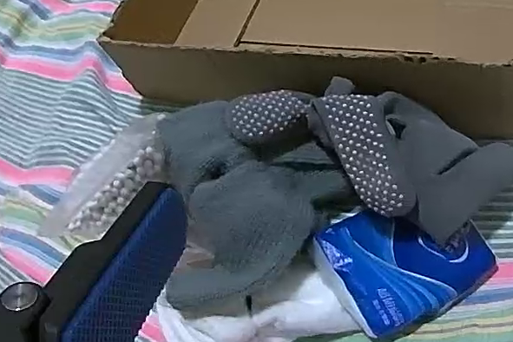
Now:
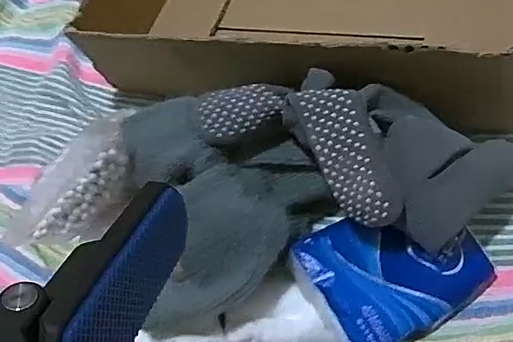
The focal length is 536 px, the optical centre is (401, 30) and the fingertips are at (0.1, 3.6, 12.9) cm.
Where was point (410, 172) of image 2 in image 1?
[422, 170]
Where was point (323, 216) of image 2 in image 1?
[340, 212]
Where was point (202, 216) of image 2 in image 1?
[233, 208]
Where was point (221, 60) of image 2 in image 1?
[248, 69]
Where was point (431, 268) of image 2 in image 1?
[440, 257]
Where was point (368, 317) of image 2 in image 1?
[383, 298]
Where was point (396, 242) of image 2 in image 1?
[408, 233]
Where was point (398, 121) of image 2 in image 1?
[412, 124]
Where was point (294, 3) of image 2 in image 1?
[312, 18]
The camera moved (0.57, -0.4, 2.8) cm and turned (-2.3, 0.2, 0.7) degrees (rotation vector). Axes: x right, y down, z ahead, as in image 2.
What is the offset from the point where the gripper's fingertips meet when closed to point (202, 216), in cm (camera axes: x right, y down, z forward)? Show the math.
In image 1: (233, 208)
Lens distortion: too large to triangulate
Depth ≈ 19.1 cm
Right of the camera ≈ -7.8 cm
Down from the camera ≈ 7.3 cm
From the fingertips = (right, down, depth) − fingertips = (-7.8, 7.3, 19.1) − (0.1, 3.6, 12.9) = (-7.9, 3.7, 6.2) cm
If I closed now, would that point be between the fingertips? no
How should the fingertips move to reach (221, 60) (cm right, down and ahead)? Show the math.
In image 1: (248, 69)
Lens distortion: too large to triangulate
Depth ≈ 24.8 cm
Right of the camera ≈ -8.6 cm
Down from the camera ≈ 1.4 cm
From the fingertips = (right, down, depth) − fingertips = (-8.6, 1.4, 24.8) − (0.1, 3.6, 12.9) = (-8.7, -2.2, 11.9) cm
If I closed now, would that point be between the fingertips? no
